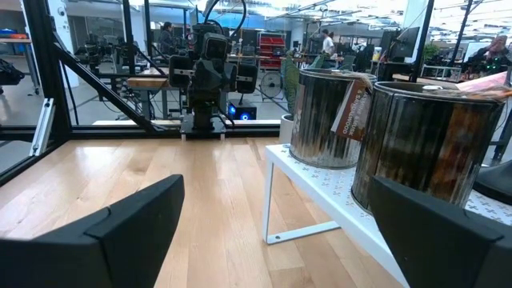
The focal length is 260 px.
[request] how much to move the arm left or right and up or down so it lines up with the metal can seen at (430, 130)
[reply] right 9.4 centimeters, up 0.8 centimeters
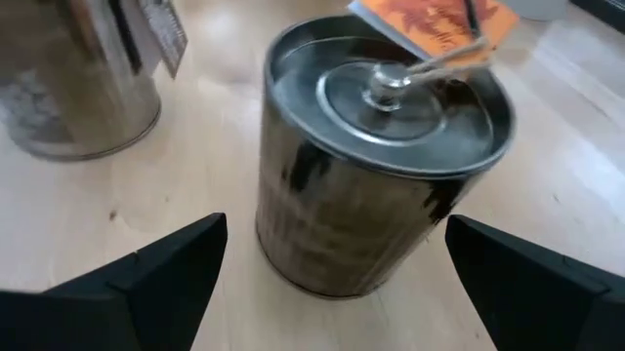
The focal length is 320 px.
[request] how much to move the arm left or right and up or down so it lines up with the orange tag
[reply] right 2.9 centimeters, up 6.6 centimeters
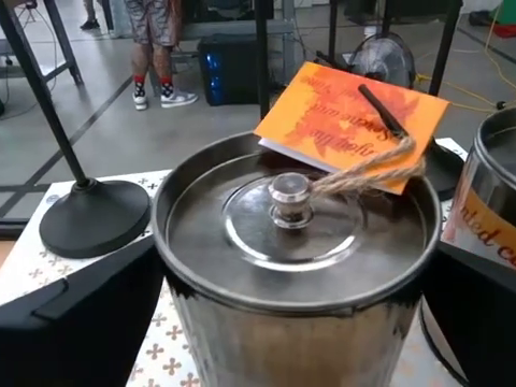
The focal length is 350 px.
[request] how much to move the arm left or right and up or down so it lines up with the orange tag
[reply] right 1.0 centimeters, up 3.5 centimeters
